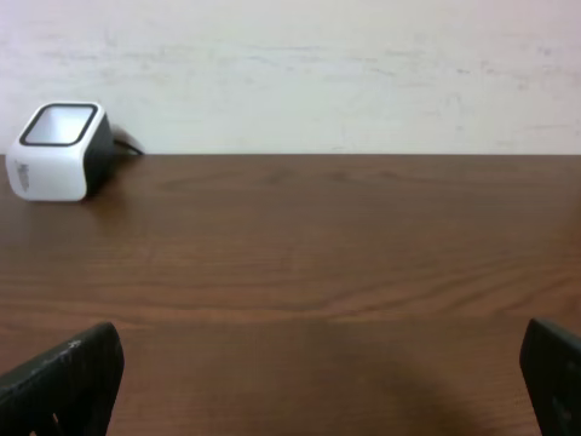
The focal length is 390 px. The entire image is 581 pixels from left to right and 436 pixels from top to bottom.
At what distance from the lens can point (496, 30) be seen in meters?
0.497

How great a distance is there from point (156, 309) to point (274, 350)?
0.105 m

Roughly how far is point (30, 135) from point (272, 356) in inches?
15.19

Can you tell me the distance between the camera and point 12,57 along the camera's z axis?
1.716ft

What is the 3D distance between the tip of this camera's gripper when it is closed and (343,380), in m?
0.186

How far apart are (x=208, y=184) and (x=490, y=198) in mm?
354

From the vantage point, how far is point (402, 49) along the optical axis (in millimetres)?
511

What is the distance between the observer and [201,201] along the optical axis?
0.469 meters

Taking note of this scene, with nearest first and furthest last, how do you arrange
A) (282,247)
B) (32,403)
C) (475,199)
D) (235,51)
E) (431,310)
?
(32,403)
(431,310)
(282,247)
(475,199)
(235,51)

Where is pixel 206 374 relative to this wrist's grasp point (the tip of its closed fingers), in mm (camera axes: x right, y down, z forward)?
(-63, 72, 175)

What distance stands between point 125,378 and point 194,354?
46 millimetres

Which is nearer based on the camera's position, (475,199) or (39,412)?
(39,412)

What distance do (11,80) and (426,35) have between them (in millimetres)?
551

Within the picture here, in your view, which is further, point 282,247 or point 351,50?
point 351,50

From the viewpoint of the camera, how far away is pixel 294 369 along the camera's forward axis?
10.67 inches

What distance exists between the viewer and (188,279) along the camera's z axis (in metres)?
0.354

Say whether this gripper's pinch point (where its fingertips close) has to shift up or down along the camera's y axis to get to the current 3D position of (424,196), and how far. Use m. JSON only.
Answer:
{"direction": "up", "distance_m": 0.060}

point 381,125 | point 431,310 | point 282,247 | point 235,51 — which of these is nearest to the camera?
point 431,310

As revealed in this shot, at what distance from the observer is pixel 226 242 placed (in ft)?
1.311

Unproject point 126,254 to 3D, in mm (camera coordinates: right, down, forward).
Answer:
(-156, 35, 385)

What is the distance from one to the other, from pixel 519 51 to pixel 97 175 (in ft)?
1.875

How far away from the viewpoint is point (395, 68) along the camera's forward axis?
52.4 centimetres

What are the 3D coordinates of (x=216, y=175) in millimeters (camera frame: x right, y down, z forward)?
(-97, -57, 528)

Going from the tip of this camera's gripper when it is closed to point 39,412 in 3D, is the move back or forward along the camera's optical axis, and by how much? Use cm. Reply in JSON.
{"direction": "back", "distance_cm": 2.6}

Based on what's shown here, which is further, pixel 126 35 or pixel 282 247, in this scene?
pixel 126 35

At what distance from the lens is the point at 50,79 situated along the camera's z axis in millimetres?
537

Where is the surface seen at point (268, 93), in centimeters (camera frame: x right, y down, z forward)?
(-3.0, -17.1, 54.3)
